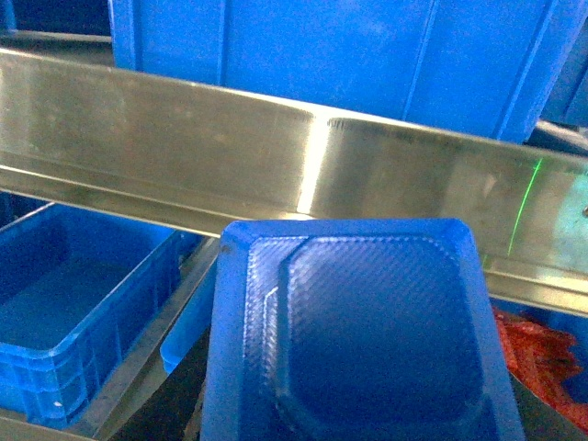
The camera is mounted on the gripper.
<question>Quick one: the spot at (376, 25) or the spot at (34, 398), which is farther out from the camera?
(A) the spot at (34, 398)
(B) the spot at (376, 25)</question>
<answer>(A)</answer>
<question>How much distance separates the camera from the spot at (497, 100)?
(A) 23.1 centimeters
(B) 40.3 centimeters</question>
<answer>(A)</answer>
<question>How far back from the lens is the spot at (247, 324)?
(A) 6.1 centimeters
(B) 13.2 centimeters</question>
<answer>(A)</answer>
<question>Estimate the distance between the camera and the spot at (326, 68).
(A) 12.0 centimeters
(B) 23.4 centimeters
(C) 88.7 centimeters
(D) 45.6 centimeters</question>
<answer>(B)</answer>
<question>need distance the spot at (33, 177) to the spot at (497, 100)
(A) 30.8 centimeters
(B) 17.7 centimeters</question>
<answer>(A)</answer>
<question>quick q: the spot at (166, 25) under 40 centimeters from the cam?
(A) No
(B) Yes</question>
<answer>(B)</answer>
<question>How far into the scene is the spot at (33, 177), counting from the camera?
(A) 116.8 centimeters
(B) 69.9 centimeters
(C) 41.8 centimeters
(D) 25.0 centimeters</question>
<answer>(D)</answer>
